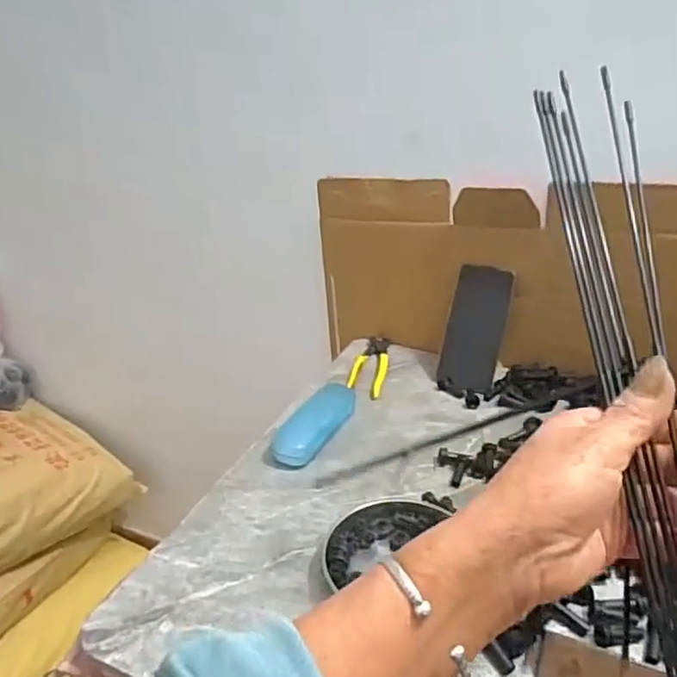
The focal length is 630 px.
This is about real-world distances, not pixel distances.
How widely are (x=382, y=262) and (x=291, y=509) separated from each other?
460 millimetres

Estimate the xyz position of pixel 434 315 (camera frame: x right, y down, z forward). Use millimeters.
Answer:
(147, -35, 967)

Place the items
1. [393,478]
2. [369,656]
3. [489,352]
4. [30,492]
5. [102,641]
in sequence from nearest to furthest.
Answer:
1. [369,656]
2. [102,641]
3. [393,478]
4. [489,352]
5. [30,492]

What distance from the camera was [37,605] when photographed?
1248 mm

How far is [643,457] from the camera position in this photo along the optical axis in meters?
0.314

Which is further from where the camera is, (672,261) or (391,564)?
(672,261)

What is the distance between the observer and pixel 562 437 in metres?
0.290

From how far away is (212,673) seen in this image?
250mm

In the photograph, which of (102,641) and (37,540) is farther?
(37,540)

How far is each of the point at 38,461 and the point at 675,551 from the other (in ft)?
3.967

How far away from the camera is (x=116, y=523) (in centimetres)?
154.0

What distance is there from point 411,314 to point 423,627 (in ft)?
2.435

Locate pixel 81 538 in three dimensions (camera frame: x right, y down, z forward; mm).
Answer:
(-556, 433, 1365)

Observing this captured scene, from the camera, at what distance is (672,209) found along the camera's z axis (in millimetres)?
748

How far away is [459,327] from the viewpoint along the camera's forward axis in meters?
0.884

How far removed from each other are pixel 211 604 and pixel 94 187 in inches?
47.92

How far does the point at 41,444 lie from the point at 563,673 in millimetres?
1120

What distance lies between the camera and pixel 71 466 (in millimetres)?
1270

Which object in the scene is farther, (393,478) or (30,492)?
(30,492)

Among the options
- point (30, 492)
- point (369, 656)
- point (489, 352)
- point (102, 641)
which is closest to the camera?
point (369, 656)

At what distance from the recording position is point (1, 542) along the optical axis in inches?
43.82

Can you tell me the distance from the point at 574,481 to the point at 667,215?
60.4cm

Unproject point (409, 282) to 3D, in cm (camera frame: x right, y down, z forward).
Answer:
(10.9, -8.5, 96.9)
